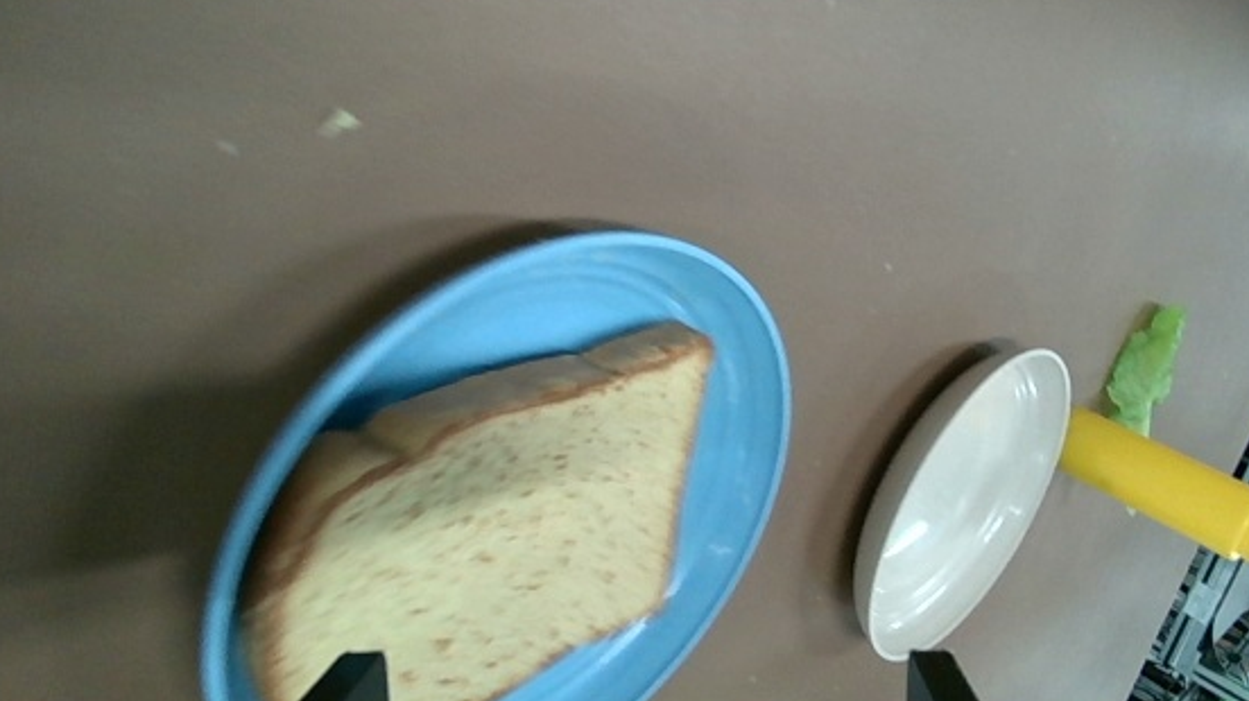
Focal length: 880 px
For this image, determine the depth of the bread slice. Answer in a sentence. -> The camera is 24.7 centimetres from the bread slice.
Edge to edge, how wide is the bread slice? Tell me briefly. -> About 13.8 centimetres, judging by the image.
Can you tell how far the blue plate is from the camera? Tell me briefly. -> Roughly 25.9 centimetres from the viewpoint.
